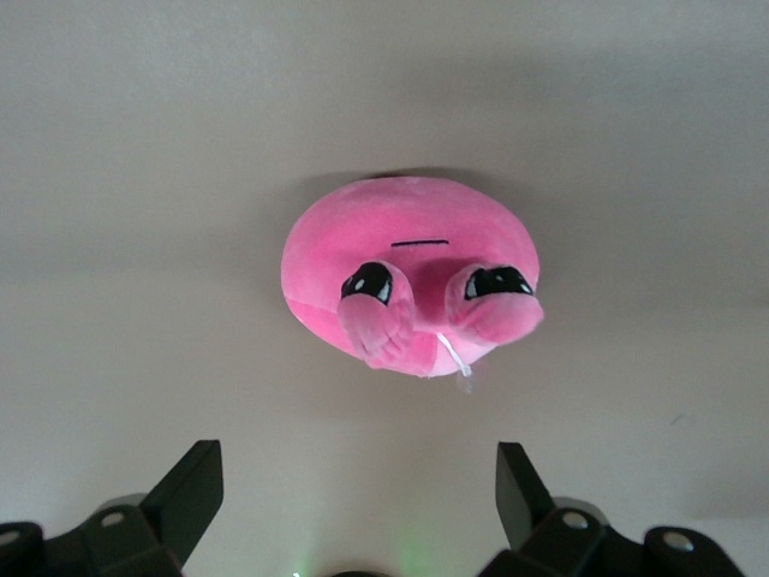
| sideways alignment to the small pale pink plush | 2.3 cm right |
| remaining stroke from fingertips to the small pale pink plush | 12.2 cm |
